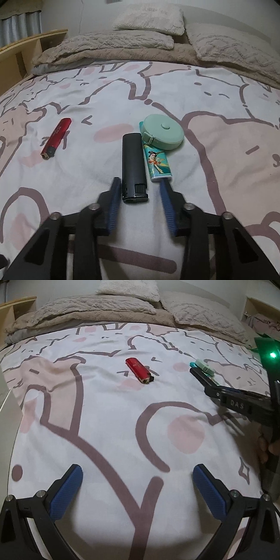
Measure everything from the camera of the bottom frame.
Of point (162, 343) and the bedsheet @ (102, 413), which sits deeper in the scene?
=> point (162, 343)
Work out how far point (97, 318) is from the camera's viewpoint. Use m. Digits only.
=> 0.467
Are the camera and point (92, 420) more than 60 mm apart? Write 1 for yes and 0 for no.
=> 1
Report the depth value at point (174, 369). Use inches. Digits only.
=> 9.1
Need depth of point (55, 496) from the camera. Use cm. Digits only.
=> 5.9
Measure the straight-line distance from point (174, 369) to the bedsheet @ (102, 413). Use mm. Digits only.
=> 162
